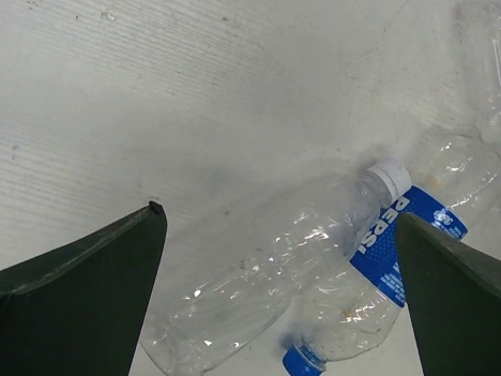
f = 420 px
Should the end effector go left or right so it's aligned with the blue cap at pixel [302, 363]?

right

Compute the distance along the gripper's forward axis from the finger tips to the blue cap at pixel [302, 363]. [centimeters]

0.5 cm

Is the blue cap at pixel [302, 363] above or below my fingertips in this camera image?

below

